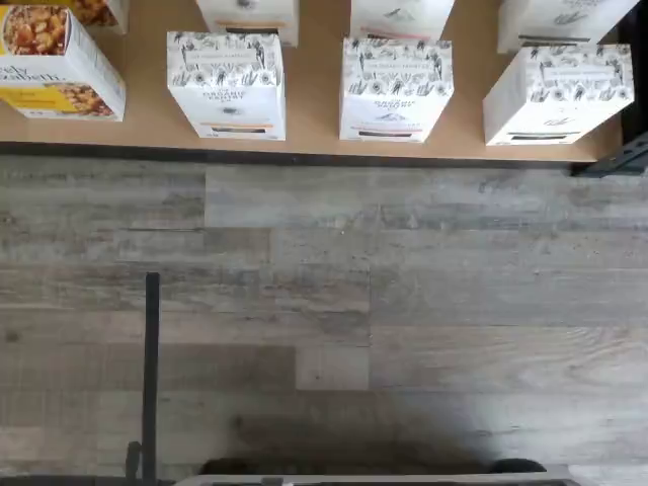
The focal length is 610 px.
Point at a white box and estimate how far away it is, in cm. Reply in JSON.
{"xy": [224, 78], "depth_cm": 66.6}
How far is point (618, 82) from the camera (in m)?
0.677
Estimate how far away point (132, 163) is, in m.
0.913
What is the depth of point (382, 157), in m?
0.877
